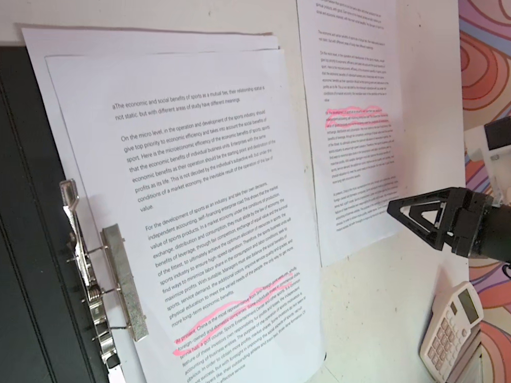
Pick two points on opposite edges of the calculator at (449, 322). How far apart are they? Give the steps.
Physical size ≈ 15.0 cm
Endpoints: (425, 365), (471, 285)
Apparent size = √((471 − 425)² + (365 − 285)²) = 92 px
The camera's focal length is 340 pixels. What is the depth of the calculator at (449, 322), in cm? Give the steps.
Depth = focal length × physical size / apparent size = 340 × 15.0 / 92 = 55.4 cm
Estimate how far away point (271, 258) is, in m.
0.32
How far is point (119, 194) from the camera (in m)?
0.23
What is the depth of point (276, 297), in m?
0.33
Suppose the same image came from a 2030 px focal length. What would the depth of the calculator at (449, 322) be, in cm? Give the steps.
Depth = focal length × physical size / apparent size = 2030 × 15.0 / 92 = 331.0 cm
